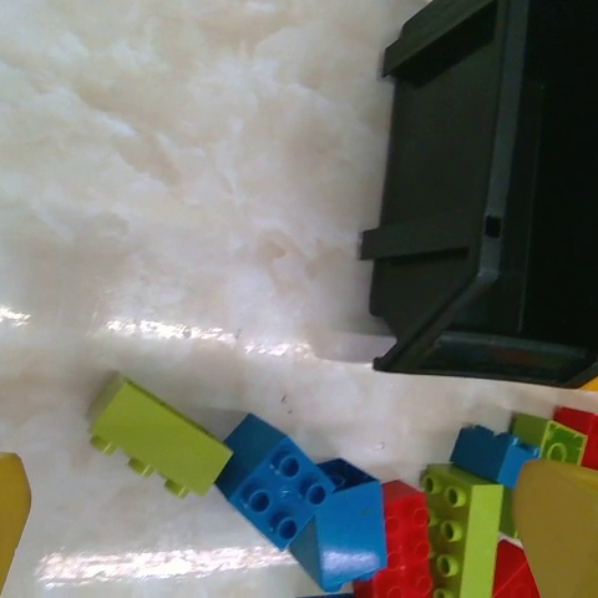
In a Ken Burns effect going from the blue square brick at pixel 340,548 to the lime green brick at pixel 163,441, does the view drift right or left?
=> Left.
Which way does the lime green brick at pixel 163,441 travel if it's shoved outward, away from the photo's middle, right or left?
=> Left.
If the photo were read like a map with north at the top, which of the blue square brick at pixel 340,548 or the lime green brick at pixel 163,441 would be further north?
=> The lime green brick.
